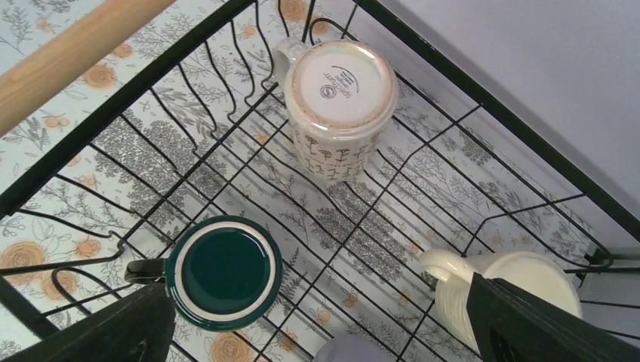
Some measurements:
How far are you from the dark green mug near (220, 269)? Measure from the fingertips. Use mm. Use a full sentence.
The separation between the fingertips and the dark green mug near (220, 269) measures 156 millimetres.

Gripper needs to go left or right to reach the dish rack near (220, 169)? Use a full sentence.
To line up with the dish rack near (220, 169), the gripper must shift left.

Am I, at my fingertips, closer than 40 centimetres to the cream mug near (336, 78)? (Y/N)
Y

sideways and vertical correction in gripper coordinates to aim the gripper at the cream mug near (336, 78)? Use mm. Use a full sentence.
In the gripper's own frame, pointing the fingers straight at the cream mug near (336, 78) calls for a shift of 5 millimetres right and 38 millimetres up.

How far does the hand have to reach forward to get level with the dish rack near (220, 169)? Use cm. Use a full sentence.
The approach-axis offset between the TCP and the dish rack near (220, 169) is 25.7 centimetres.

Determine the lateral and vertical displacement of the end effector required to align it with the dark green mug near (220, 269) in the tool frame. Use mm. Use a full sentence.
To line the gripper up with the dark green mug near (220, 269) in its own frame, it should move 77 millimetres left and 82 millimetres down.

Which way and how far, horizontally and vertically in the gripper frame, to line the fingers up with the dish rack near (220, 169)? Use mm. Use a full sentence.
In the end effector's frame, pointing the fingers straight at the dish rack near (220, 169) calls for a shift of 120 millimetres left and 68 millimetres down.

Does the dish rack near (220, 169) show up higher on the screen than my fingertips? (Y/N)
Y.

